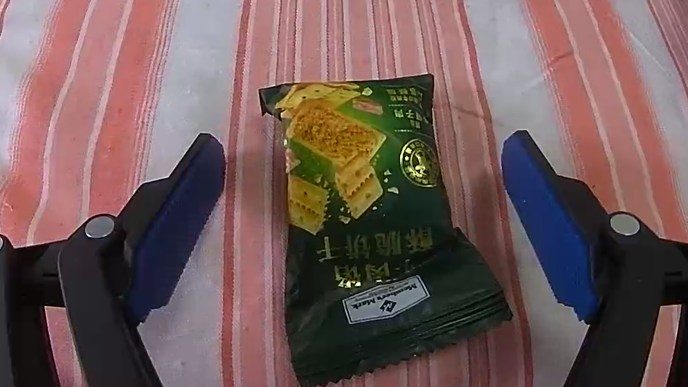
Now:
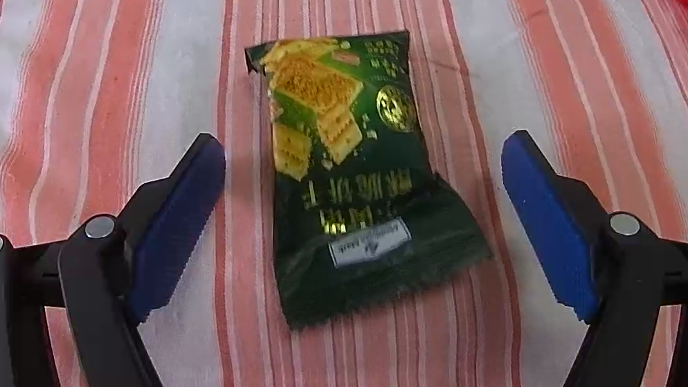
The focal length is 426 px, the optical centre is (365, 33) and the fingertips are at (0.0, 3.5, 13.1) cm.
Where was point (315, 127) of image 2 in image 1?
[333, 180]
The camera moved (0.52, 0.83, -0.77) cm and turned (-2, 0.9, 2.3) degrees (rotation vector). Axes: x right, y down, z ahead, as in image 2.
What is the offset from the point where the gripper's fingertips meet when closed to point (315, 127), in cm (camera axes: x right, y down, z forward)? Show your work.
Match in image 1: (333, 180)
Lens distortion: too large to triangulate
Estimated depth ≈ 11.0 cm
Right of the camera = (x − centre x) × depth ÷ focal length = (315 − 365) × 11.0 ÷ 426 = -1.3 cm
Down from the camera = (y − centre y) × depth ÷ focal length = (127 − 33) × 11.0 ÷ 426 = 2.4 cm
Offset = (right, down, depth) − fingertips = (-1.3, 2.4, 11.0) − (0.0, 3.5, 13.1) = (-1.3, -1.1, -2.1) cm
Between the fingers? maybe
